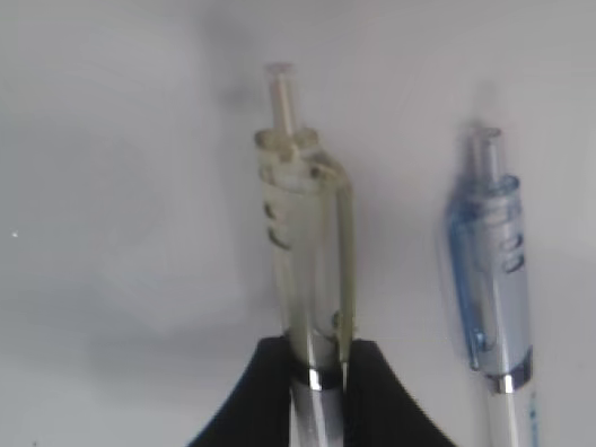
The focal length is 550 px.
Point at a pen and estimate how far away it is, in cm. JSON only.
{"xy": [485, 211], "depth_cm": 12.1}
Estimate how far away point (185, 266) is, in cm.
12.7
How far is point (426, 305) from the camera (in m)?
0.135
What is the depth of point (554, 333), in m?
0.142
